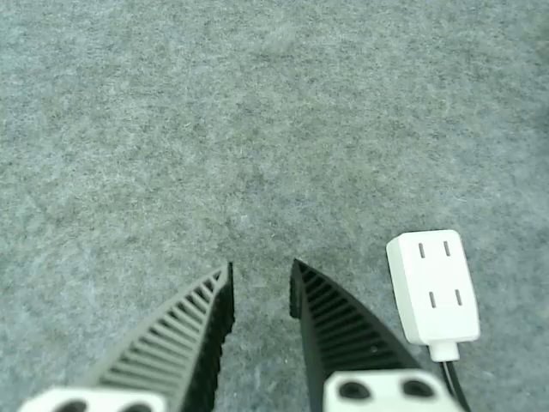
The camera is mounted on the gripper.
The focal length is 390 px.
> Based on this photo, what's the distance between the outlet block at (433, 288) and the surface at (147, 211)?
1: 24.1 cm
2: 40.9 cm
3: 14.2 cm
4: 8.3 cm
3
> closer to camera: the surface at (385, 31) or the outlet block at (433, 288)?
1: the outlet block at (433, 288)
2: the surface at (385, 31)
1
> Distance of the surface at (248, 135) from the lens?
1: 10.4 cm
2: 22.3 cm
2
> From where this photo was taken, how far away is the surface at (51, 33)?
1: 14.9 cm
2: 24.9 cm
2
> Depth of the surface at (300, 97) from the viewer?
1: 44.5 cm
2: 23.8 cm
2
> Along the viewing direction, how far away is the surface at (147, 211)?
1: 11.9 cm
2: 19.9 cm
2
